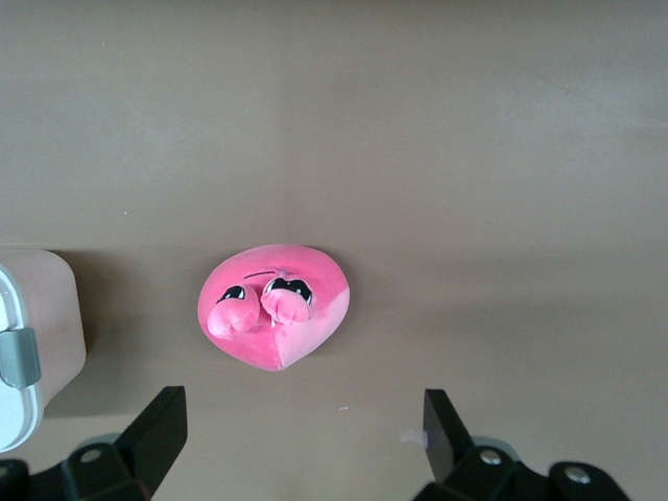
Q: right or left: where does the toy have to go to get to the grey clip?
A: Left.
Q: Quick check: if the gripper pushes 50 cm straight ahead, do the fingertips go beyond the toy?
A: Yes.
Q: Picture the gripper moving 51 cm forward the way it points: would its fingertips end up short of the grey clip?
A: No.
